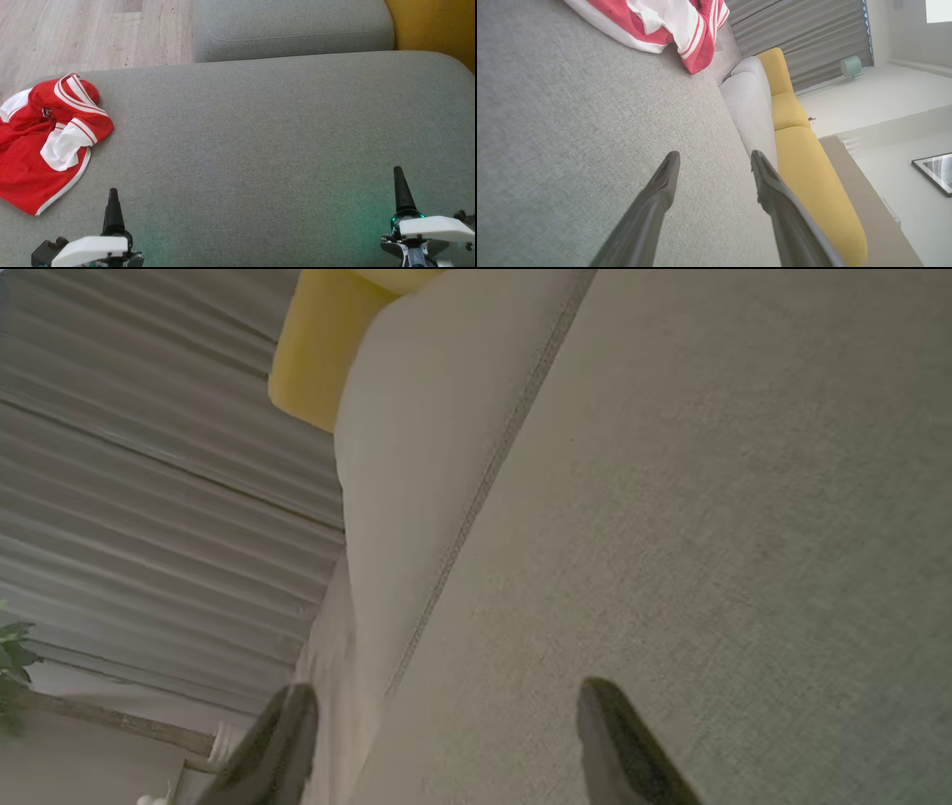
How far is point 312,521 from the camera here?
3.84m

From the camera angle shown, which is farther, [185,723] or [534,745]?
[185,723]

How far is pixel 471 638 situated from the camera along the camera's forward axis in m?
0.34

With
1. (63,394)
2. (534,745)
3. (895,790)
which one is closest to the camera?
(895,790)

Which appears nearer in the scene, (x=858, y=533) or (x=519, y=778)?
(x=858, y=533)

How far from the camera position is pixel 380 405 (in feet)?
4.32

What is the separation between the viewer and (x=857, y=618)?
15.1 cm

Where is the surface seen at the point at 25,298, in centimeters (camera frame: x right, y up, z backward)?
(-224.3, 119.0, -325.5)

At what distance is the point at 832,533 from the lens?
6.56 inches

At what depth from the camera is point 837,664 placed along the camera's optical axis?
15.0 centimetres

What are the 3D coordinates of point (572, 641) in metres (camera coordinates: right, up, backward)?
(0.037, -0.040, -0.245)

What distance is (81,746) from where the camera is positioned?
10.286 feet

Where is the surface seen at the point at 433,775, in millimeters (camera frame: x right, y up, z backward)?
(-21, -120, -309)

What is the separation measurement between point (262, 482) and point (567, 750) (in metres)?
3.74

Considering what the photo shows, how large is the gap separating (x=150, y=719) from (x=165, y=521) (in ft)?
3.75

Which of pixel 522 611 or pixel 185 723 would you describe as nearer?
pixel 522 611

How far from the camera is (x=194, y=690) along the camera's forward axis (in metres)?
3.98

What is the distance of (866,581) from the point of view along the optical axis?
153mm

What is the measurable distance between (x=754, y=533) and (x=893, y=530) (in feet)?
0.13

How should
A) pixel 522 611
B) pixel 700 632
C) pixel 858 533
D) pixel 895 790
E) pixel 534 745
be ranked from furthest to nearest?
pixel 522 611, pixel 534 745, pixel 700 632, pixel 858 533, pixel 895 790

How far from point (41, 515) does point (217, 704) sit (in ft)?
4.98

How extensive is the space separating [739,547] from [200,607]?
4.08 m

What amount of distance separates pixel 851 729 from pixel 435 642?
0.29m
